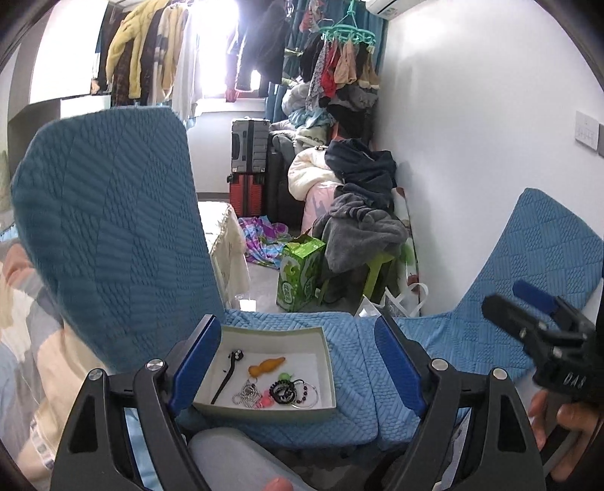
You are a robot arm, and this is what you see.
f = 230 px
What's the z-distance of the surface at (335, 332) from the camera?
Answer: 57.8 centimeters
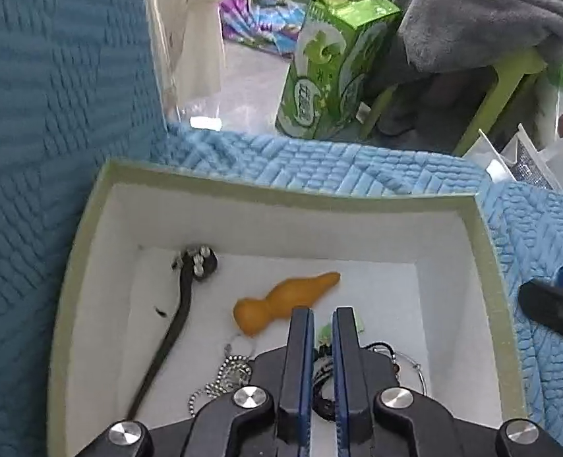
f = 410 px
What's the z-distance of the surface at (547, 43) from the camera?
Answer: 55.0 centimeters
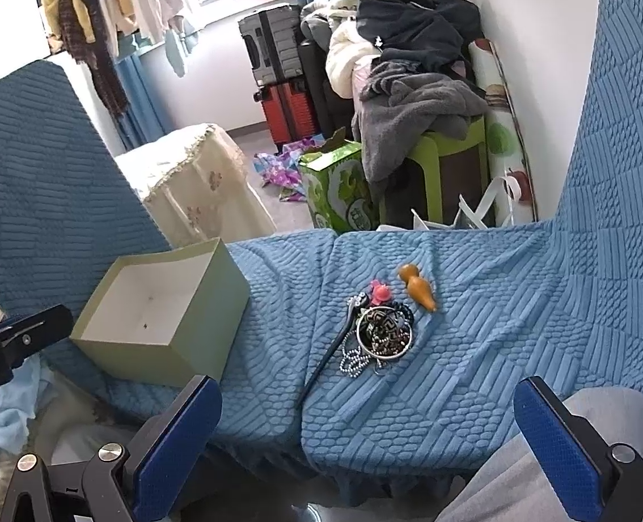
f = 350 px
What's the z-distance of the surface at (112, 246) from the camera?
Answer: 55.6 centimeters
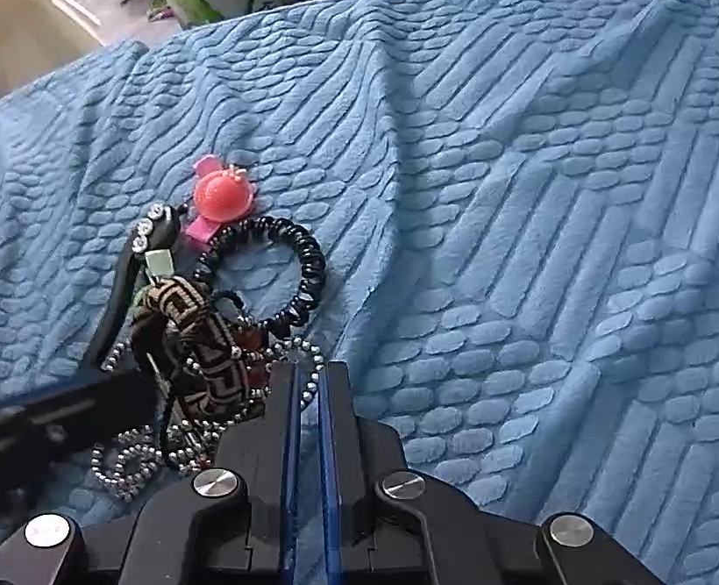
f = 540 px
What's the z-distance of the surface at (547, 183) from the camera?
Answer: 19.6 centimeters
